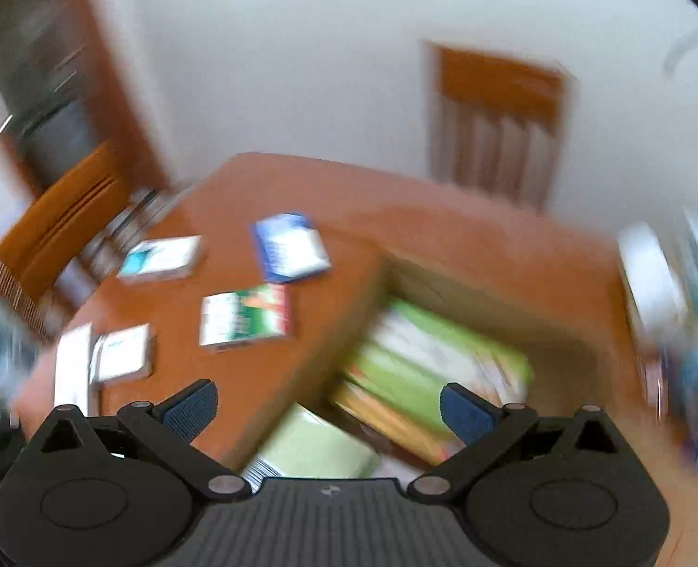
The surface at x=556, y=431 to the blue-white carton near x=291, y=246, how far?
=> 39 cm
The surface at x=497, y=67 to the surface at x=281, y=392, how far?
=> 92 cm
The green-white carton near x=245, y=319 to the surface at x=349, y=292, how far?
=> 12 cm
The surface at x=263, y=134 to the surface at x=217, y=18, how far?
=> 57 cm
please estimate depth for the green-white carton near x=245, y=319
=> 36 cm
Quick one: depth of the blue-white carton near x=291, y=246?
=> 43 cm
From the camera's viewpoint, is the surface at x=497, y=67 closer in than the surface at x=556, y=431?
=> no
